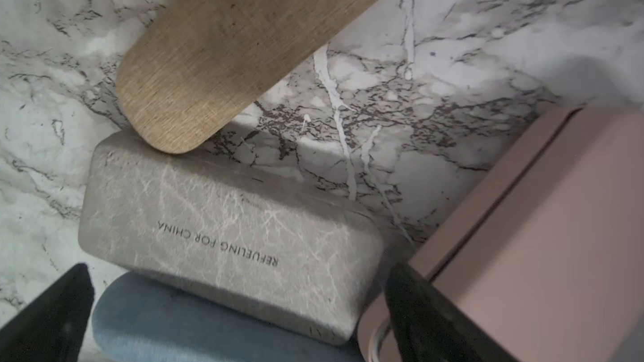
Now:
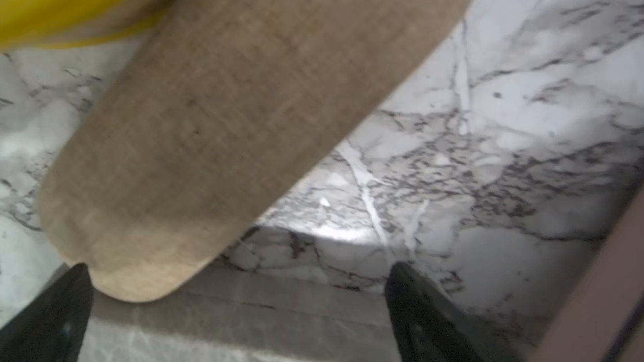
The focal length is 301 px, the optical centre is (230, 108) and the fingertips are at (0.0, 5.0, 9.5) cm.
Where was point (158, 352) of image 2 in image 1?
[181, 186]
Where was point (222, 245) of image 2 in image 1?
[236, 107]
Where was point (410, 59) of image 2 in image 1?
out of view
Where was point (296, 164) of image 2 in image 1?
[290, 54]
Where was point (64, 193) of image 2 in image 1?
[141, 60]
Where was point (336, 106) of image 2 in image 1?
[317, 19]
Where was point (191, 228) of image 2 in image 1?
[219, 90]
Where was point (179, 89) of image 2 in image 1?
out of view
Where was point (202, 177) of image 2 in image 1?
[232, 54]
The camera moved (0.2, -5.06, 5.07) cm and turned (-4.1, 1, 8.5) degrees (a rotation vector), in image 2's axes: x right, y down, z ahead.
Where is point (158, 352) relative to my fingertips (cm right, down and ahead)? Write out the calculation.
In image 1: (181, 186)
Lens distortion: small
Corrected for the turn = (181, 186) rotated by (4.1, -1, -8.5) degrees = (187, 170)
Parallax in y = 170 - 352 = -182 px
Pixels from centre = 170 - 108 = 62 px
Depth = (focal length * move down - pixels from centre * move ahead) / parallax = (301 * (-5.06) - 62 * 5.07) / (-182) = (-1523.06 - 314.34) / (-182) = -1837.4 / (-182) = 10.1 cm
Right of the camera ≈ -2.4 cm
Down from the camera ≈ 7.7 cm
From the fingertips = (right, down, depth) - fingertips = (-2.4, 7.7, 10.1) - (0.0, 5.0, 9.5) = (-2.4, 2.7, 0.6) cm
Is that point where the fingertips would close? no
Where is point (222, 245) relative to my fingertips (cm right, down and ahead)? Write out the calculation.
In image 1: (236, 107)
Lens distortion: small
Corrected for the turn = (236, 107) rotated by (4.1, -1, -8.5) degrees = (229, 85)
Parallax in y = 85 - 245 = -160 px
Pixels from centre = 85 - 108 = -23 px
Depth = (focal length * move down - pixels from centre * move ahead) / parallax = (301 * (-5.06) - (-23) * 5.07) / (-160) = (-1523.06 - (-116.61)) / (-160) = -1406.45 / (-160) = 8.8 cm
Right of the camera ≈ -0.2 cm
Down from the camera ≈ 3.7 cm
From the fingertips = (right, down, depth) - fingertips = (-0.2, 3.7, 8.8) - (0.0, 5.0, 9.5) = (-0.2, -1.3, -0.7) cm
Is that point where the fingertips would close? maybe
